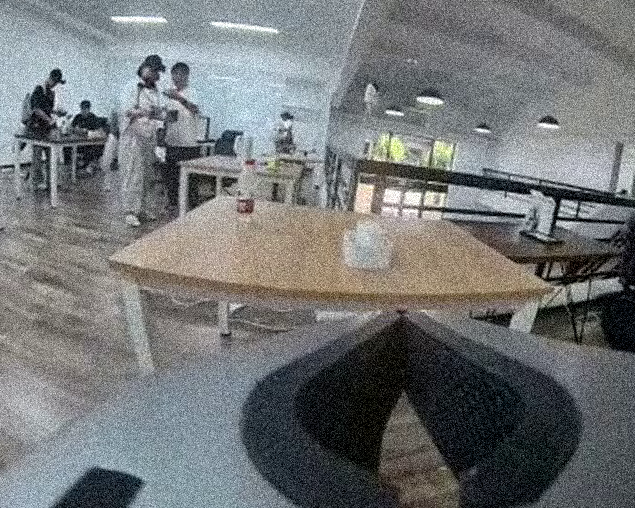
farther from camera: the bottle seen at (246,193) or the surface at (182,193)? surface at (182,193)
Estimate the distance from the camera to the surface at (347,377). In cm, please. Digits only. 9
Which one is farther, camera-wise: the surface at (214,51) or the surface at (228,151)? surface at (214,51)
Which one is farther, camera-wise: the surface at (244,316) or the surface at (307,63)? surface at (307,63)
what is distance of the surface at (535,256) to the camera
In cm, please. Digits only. 90
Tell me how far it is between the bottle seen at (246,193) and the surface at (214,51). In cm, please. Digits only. 552
